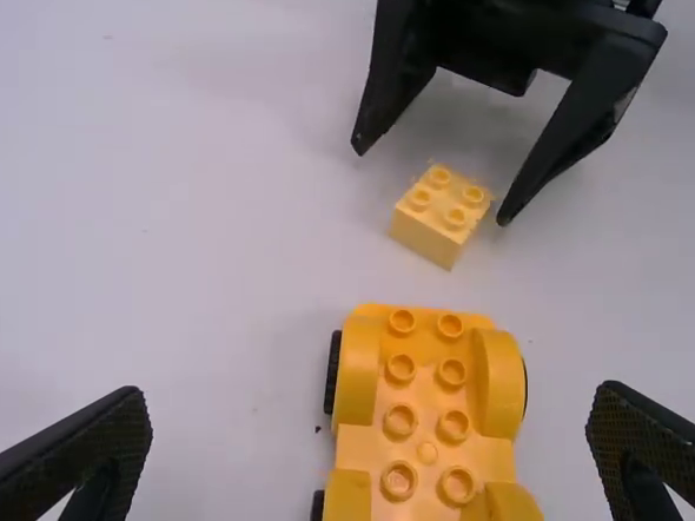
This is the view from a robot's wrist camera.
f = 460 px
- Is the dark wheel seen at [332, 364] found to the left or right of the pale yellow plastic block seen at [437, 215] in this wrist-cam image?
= left
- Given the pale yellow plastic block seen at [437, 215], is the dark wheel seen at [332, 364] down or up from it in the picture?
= down
